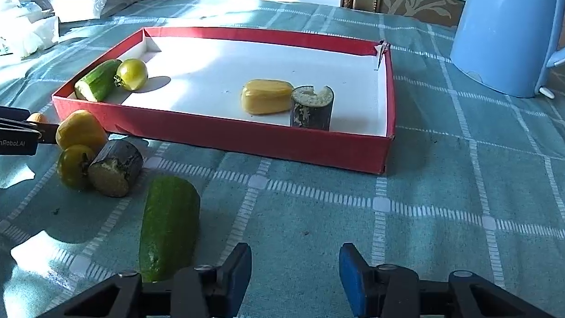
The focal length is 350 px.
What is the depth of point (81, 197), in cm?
22.6
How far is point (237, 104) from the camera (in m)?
0.32
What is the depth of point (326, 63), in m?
0.39
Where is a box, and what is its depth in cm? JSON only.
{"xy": [200, 70], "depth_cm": 36.9}
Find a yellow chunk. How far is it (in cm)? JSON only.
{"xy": [261, 97], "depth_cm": 29.6}
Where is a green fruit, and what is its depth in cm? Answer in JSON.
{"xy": [169, 231], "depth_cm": 17.9}
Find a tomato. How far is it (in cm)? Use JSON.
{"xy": [131, 77], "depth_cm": 31.7}
